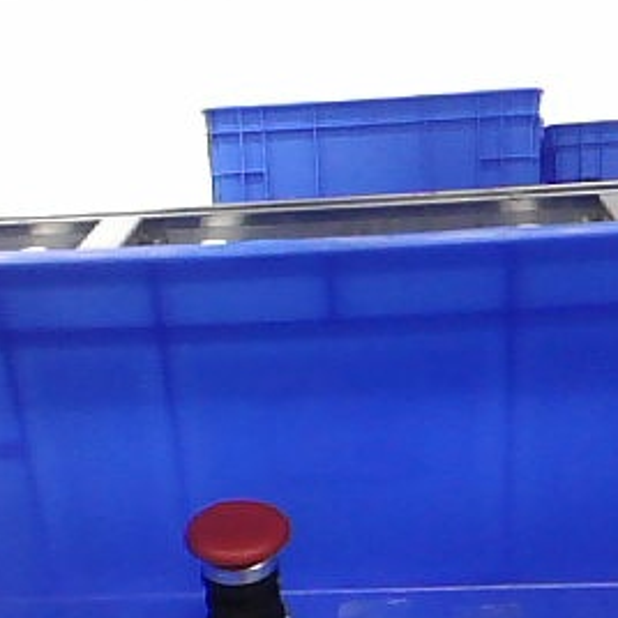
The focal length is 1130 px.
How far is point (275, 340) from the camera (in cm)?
45.4
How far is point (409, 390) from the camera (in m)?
0.461
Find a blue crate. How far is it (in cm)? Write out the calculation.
Location: (476, 139)
Opposite edges: (211, 157), (540, 135)
Span in pixels = √((540 - 211)² + (157 - 135)²) = 330 px
True span ≈ 42.4 cm
Distance = focal length × true span / span in pixels = 1130 × 42.4 / 330 = 145.2 cm
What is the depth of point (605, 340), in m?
0.448
